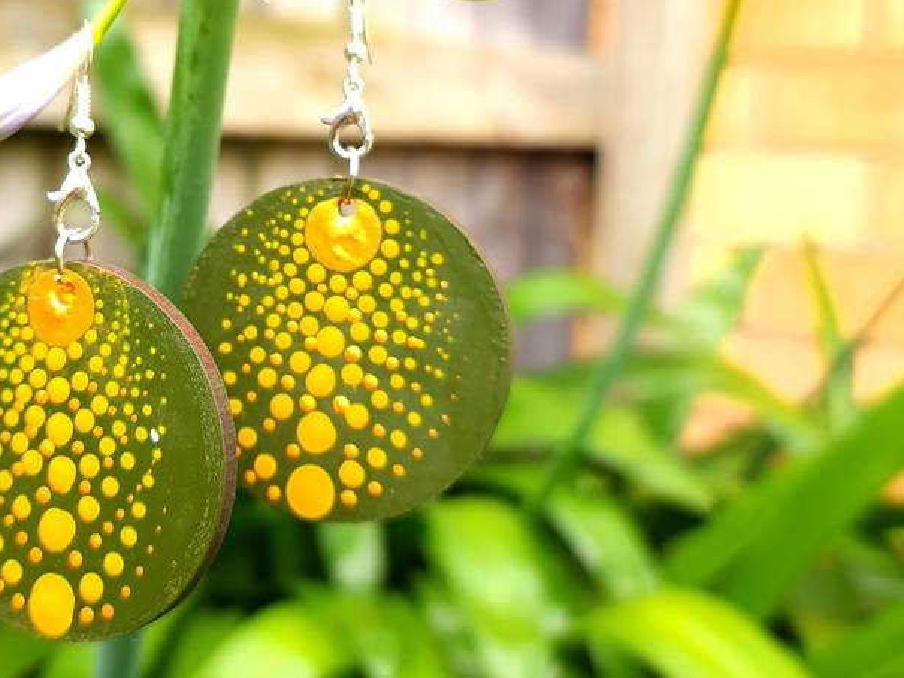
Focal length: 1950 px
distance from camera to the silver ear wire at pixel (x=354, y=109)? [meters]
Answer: The estimated depth of the silver ear wire at pixel (x=354, y=109) from the camera is 0.273 meters.
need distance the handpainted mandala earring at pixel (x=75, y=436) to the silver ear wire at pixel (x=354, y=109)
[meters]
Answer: distance from the handpainted mandala earring at pixel (x=75, y=436) to the silver ear wire at pixel (x=354, y=109) is roughly 0.061 meters
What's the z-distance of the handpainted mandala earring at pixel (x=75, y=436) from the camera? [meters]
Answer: The distance from the camera to the handpainted mandala earring at pixel (x=75, y=436) is 0.248 meters.
